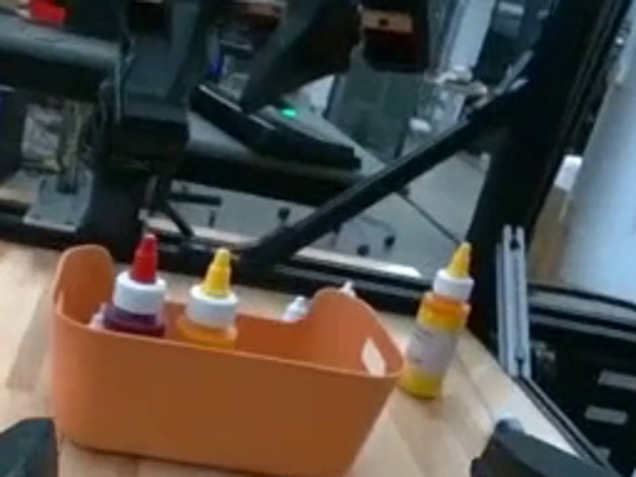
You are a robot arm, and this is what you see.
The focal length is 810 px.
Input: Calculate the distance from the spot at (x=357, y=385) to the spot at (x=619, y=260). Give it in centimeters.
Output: Around 324.8 centimeters, point to point.
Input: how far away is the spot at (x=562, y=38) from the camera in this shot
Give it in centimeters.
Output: About 76.1 centimeters.
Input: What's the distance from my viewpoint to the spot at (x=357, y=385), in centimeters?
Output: It's 45.4 centimeters away.
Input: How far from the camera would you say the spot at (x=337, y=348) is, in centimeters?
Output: I'd say 55.6 centimeters.
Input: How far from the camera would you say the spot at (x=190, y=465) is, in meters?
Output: About 0.467 meters.
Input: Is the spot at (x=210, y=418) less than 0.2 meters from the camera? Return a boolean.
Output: False
